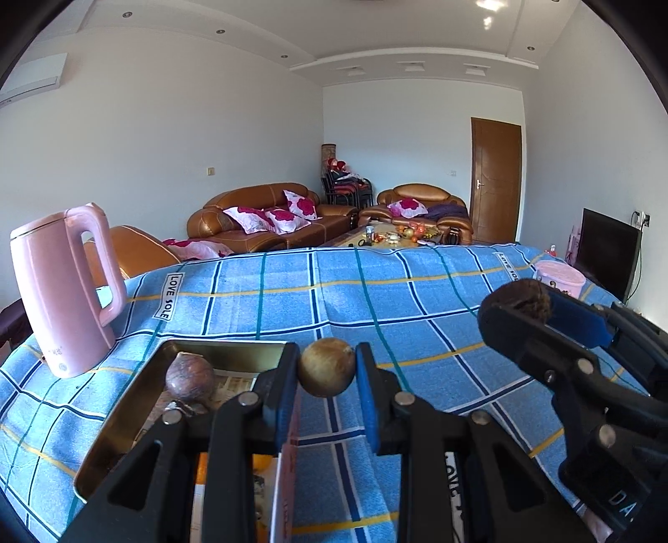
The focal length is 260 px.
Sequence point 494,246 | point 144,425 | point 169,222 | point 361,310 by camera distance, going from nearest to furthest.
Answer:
1. point 144,425
2. point 361,310
3. point 494,246
4. point 169,222

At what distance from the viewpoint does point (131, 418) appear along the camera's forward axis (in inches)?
6.11

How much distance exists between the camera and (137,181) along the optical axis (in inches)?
65.31

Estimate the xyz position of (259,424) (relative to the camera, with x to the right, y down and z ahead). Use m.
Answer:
(-0.021, 0.044, 0.070)

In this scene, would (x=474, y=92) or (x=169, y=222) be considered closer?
(x=169, y=222)

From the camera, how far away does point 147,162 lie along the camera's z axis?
5.512 ft

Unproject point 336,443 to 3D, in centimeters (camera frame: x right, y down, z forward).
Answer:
(0.8, 12.7, 17.8)

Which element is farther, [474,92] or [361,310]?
[474,92]

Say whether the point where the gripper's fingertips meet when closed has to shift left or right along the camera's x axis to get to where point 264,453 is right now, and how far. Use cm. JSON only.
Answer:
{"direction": "left", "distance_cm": 1.9}

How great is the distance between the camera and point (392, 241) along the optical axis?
184.9 centimetres

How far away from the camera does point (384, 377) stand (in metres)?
0.093

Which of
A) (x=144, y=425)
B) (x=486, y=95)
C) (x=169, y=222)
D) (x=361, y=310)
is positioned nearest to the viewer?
(x=144, y=425)

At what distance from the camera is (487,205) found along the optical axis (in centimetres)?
341.8

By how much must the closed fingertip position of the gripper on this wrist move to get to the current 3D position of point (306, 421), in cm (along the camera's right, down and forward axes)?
(-1.8, 8.4, 7.0)

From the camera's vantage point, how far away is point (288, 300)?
1.214 ft

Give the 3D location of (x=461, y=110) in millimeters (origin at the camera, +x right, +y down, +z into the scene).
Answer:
(2187, -2841, 2965)

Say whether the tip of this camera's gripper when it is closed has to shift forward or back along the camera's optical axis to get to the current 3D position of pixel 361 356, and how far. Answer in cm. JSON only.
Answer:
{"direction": "back", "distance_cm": 2.4}

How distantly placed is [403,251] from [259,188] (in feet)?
9.080

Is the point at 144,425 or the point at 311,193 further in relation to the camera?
the point at 311,193

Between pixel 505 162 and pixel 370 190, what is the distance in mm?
2394

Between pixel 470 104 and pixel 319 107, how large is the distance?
104.41 inches

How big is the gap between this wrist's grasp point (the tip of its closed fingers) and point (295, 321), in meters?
0.213

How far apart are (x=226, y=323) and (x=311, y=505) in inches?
10.34

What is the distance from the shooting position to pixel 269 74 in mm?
2619

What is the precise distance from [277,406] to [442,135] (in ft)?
14.675

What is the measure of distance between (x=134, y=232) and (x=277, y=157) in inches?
108.42

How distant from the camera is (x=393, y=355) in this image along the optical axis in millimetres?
277
